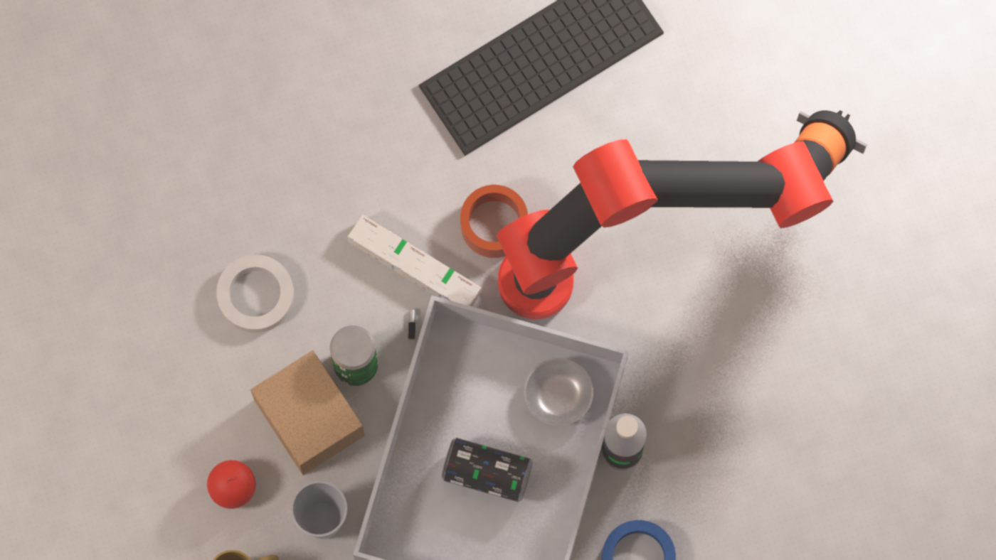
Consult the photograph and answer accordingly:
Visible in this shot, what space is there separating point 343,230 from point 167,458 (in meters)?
0.431

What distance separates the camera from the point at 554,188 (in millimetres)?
4926

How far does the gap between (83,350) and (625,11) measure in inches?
37.92

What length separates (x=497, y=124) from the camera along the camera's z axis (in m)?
4.935

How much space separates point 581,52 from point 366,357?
0.597 meters

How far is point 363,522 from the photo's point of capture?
186.20 inches

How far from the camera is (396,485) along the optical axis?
15.799 ft

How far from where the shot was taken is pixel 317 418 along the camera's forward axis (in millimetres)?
4762

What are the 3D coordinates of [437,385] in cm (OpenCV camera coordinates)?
(-8.9, 15.6, 485.1)

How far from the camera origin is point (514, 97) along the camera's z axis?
494.2 centimetres

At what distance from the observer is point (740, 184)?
4.563 m

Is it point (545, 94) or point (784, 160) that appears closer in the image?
point (784, 160)

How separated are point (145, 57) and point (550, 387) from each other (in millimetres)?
798

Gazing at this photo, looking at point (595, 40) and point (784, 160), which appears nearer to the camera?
point (784, 160)

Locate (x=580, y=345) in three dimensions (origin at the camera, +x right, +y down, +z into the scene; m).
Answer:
(0.121, 0.096, 4.817)

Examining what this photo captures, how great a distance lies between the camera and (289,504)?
481.2 centimetres
